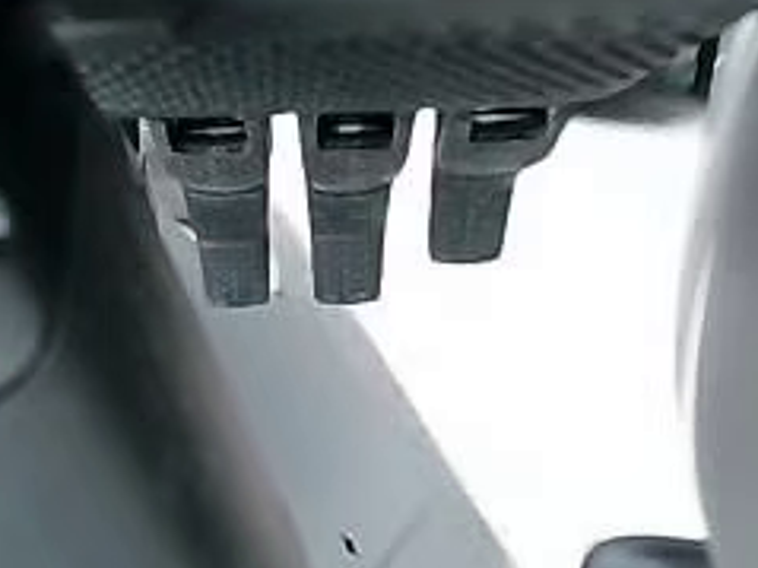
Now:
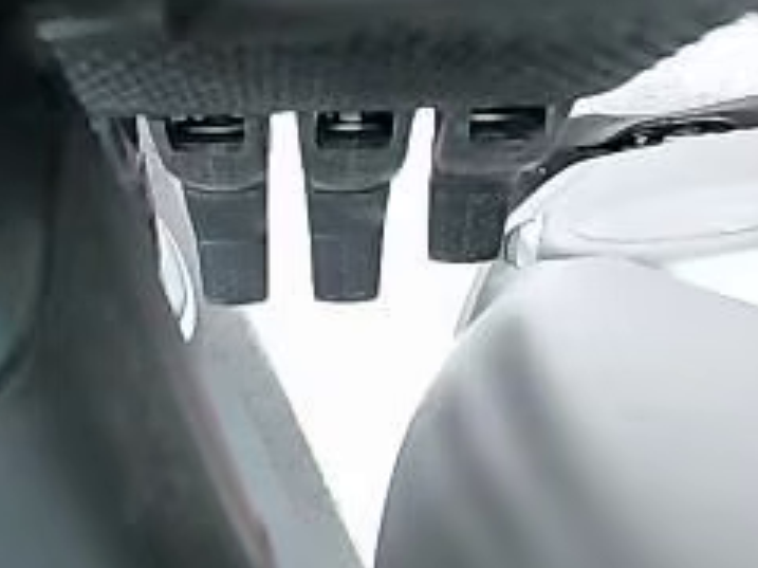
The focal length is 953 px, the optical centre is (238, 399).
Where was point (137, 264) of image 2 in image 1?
on the gripper
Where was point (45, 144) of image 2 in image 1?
on the gripper
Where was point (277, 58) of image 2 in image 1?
on the gripper
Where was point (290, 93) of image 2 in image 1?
on the gripper
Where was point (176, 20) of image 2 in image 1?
on the gripper
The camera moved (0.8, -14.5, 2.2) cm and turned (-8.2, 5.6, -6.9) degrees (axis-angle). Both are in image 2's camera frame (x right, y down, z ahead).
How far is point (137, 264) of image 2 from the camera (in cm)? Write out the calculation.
In image 1: it moves with the camera, so can't triangulate
Depth by eye ≈ 7.1 cm
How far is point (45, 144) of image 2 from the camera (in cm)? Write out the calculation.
In image 1: it moves with the camera, so can't triangulate
Depth by eye ≈ 6.2 cm
